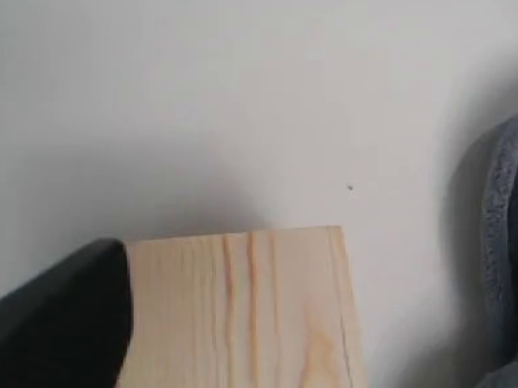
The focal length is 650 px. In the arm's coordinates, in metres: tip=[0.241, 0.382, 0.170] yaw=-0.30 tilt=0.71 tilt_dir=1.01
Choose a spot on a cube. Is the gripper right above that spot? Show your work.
Cube: at (243, 351)
Where the gripper would land: (253, 336)
Gap right in the picture ≈ -0.004 m
Gap up in the picture ≈ -0.005 m
Picture right, in the arm's axes = (cos(yaw), sin(yaw)) = (cos(-0.30), sin(-0.30)) = (0.955, -0.296)
Picture up, in the arm's axes = (-sin(yaw), cos(yaw)) = (0.296, 0.955)
Move = gap right * picture right + gap up * picture up = -0.004 * (0.955, -0.296) + (-0.005) * (0.296, 0.955) = (-0.005, -0.004) m
New position = tip + move = (0.241, 0.382) + (-0.005, -0.004) = (0.236, 0.378) m
Length of the move = sqrt((-0.005)^2 + (-0.004)^2) = 0.006 m
Lined up (within 0.02 m)? 0.006 < 0.02, so yes
